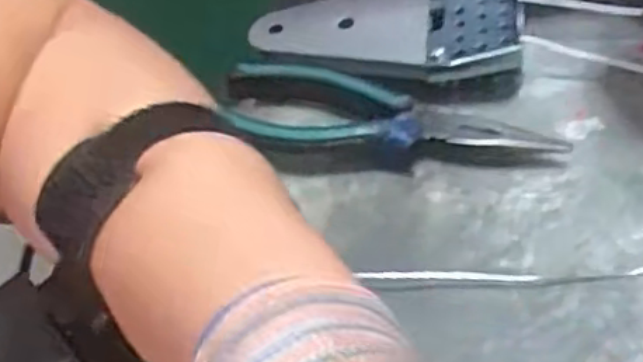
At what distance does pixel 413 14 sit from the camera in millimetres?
399

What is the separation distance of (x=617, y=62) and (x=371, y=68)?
121mm

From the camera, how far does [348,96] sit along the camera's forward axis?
1.260 ft

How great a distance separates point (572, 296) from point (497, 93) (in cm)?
11.4

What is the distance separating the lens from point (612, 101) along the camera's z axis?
0.389 m

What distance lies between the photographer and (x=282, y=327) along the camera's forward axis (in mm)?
164

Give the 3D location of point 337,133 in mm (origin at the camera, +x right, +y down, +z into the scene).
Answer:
(7, -21, 369)

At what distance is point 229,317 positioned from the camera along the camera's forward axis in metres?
0.170

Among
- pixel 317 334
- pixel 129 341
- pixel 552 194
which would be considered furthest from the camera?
pixel 552 194

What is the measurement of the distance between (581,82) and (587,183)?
0.063 meters

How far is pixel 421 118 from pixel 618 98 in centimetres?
10.3

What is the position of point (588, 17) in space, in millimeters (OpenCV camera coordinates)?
(137, -84, 410)

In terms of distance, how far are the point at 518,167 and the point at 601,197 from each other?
0.038 meters

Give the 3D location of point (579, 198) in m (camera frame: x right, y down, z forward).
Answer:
(0.113, 0.008, 0.354)

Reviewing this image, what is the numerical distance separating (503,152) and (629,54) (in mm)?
97

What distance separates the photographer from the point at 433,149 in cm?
36.7

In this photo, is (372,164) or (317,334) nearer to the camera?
(317,334)

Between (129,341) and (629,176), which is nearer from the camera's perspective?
(129,341)

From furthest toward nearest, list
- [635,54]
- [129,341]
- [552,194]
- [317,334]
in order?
[635,54], [552,194], [129,341], [317,334]

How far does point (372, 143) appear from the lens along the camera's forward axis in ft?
1.216

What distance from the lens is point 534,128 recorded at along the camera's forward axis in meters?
0.367

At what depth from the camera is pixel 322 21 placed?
41.1cm

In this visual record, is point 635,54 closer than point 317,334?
No
